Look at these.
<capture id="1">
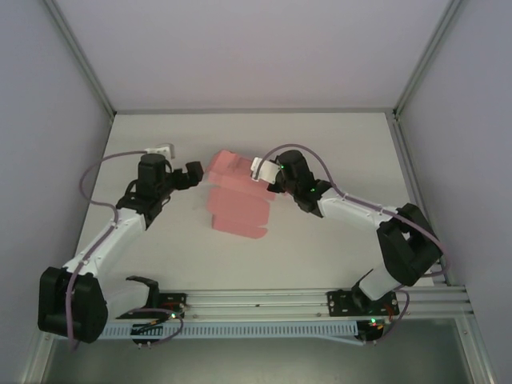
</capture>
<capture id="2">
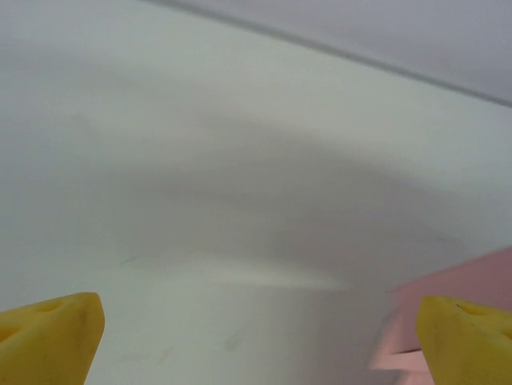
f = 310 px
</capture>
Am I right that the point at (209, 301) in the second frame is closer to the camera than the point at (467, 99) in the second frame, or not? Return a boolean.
true
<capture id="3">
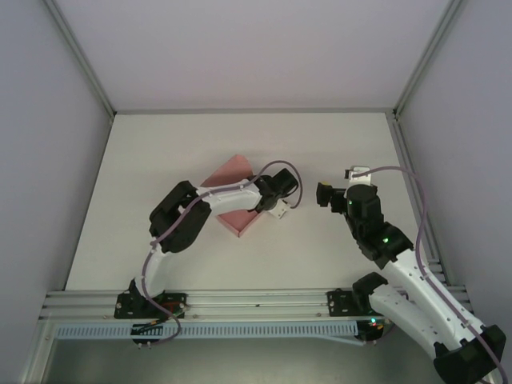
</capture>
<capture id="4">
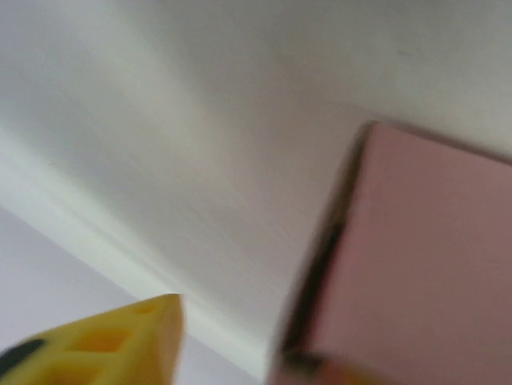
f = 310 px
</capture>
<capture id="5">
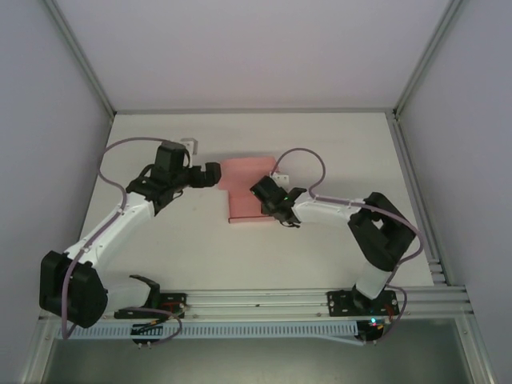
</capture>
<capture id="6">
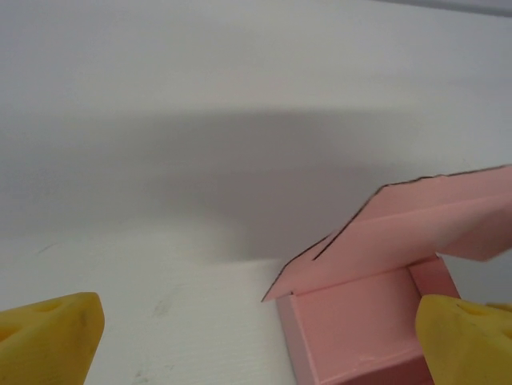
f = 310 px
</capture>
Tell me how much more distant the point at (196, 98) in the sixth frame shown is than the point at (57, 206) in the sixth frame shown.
I'd say 74 mm.
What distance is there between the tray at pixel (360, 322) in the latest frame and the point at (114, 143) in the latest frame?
I'd say 281 mm.
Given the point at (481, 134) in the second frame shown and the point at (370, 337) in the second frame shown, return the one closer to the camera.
I'd say the point at (370, 337) in the second frame shown.
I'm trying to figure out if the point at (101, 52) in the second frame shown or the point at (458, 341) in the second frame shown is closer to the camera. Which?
The point at (458, 341) in the second frame shown.
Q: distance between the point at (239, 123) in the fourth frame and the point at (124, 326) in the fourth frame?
I'd say 53 mm.
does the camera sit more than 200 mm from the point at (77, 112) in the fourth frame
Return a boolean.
false
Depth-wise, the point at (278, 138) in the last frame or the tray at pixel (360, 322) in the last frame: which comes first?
Should be the tray at pixel (360, 322) in the last frame.
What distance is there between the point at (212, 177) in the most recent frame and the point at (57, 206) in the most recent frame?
I'd say 134 mm.
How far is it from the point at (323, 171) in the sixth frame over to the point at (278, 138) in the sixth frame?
Around 60 mm, point to point.
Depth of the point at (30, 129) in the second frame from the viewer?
That's 271 mm.
